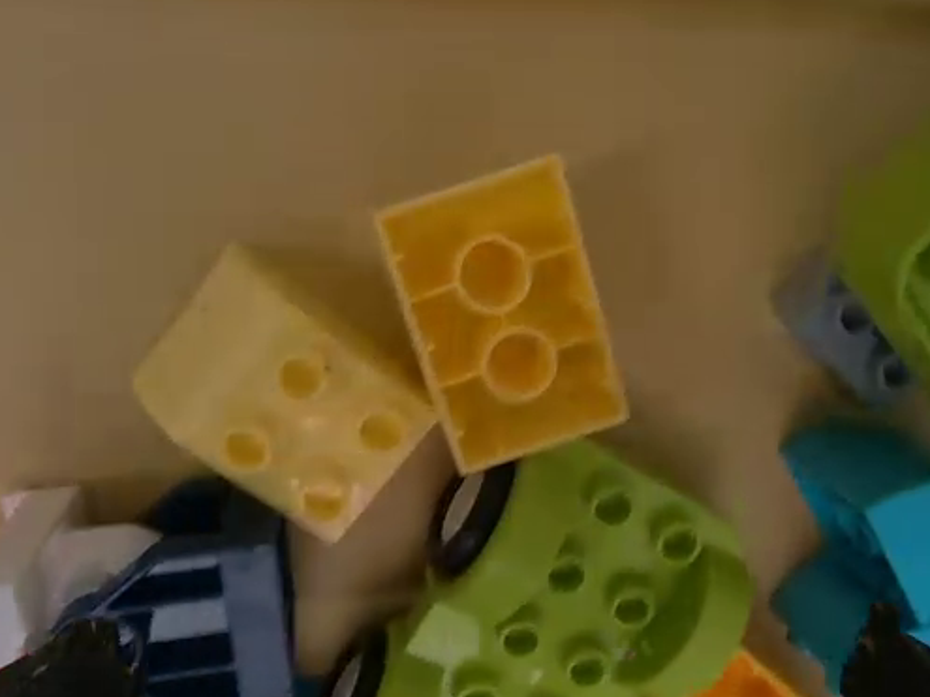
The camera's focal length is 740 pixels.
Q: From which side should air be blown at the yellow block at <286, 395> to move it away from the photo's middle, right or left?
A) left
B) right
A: B)
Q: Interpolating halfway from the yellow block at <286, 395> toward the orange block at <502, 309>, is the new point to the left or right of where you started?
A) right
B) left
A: A)
